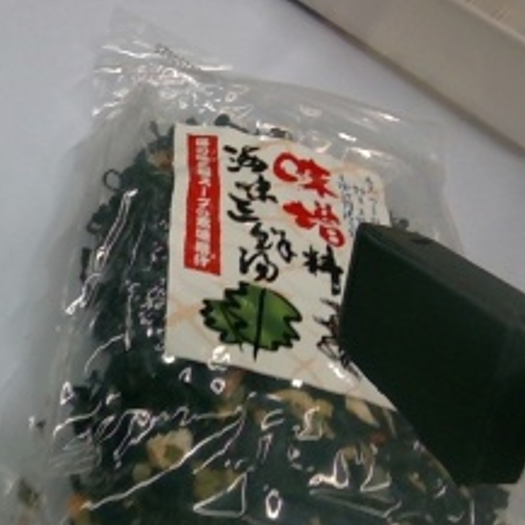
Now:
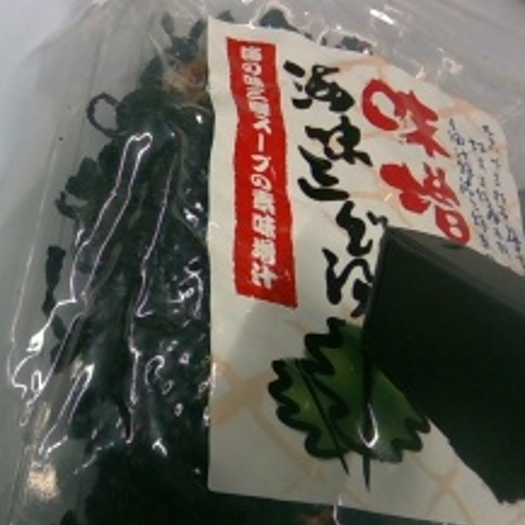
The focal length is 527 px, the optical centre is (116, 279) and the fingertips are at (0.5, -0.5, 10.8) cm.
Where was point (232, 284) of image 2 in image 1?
[182, 263]
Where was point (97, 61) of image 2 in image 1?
[108, 152]
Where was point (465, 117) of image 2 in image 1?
[352, 173]
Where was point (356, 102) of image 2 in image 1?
[270, 167]
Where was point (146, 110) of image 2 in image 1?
[135, 176]
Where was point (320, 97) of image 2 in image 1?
[246, 165]
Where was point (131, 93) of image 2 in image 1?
[128, 167]
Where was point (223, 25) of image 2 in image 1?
[186, 127]
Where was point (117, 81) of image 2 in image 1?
[120, 161]
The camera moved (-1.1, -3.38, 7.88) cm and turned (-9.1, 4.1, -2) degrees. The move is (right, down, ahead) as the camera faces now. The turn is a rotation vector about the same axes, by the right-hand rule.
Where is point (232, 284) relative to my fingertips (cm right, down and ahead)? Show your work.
Match in image 1: (182, 263)
Lens distortion: small
With the camera's turn undone = (182, 263) rotated by (9.1, -4.1, 2) degrees = (147, 180)
Disparity in y = 180 - 284 = -104 px
Pixels from centre = 180 - 279 = -99 px
Depth = (focal length * move down - pixels from centre * move ahead) / disparity = (527 * (-3.38) - (-99) * 7.88) / (-104) = (-1781.26 - (-780.12)) / (-104) = -1001.14 / (-104) = 9.6 cm
Right of the camera = (x - centre x) * depth / focal length = (232 - 116) * 9.6 / 527 = 2.1 cm
Down from the camera = (y - centre y) * depth / focal length = (284 - 279) * 9.6 / 527 = 0.1 cm
Offset = (right, down, depth) - fingertips = (2.1, 0.1, 9.6) - (0.5, -0.5, 10.8) = (1.6, 0.6, -1.2) cm
Would the fingertips close on that exact spot? yes
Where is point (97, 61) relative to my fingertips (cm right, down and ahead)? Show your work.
Match in image 1: (108, 152)
Lens distortion: small
With the camera's turn undone = (108, 152) rotated by (9.1, -4.1, 2) degrees = (75, 58)
Disparity in x = 75 - 97 = -22 px
Pixels from centre = 75 - 116 = -41 px
Depth = (focal length * move right - pixels from centre * move ahead) / disparity = (527 * (-1.1) - (-41) * 7.88) / (-22) = (-579.7 - (-323.08)) / (-22) = -256.62 / (-22) = 11.7 cm
Right of the camera = (x - centre x) * depth / focal length = (97 - 116) * 11.7 / 527 = -0.4 cm
Down from the camera = (y - centre y) * depth / focal length = (61 - 279) * 11.7 / 527 = -4.8 cm
Offset = (right, down, depth) - fingertips = (-0.4, -4.8, 11.7) - (0.5, -0.5, 10.8) = (-0.9, -4.3, 0.9) cm
Would the fingertips close on that exact spot? no
